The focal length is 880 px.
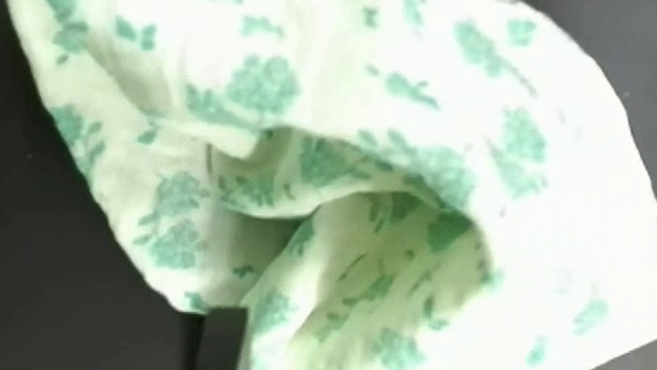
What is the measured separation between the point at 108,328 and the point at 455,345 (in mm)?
119

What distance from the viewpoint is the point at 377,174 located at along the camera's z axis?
7.63 inches

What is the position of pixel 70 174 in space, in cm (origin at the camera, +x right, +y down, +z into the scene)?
(-7.4, -0.3, 25.2)

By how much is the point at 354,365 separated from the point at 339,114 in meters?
0.070

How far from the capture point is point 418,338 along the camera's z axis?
0.642 ft

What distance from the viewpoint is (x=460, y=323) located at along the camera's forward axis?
0.619 ft

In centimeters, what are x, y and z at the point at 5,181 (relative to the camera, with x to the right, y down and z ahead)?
(-9.2, -0.1, 25.2)

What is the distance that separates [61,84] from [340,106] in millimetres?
81

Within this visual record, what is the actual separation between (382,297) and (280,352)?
3.4cm

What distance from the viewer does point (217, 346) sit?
13.9 cm

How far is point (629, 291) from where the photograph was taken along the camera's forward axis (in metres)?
0.258

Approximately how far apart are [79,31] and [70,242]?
3.47 inches

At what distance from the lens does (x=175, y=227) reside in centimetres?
23.7

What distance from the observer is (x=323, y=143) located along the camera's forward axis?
0.198 m

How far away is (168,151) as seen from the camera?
0.230 metres

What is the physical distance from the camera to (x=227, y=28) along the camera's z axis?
180 millimetres

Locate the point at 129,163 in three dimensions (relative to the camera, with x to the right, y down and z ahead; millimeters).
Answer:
(-52, -5, 229)

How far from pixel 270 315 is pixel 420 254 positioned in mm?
45
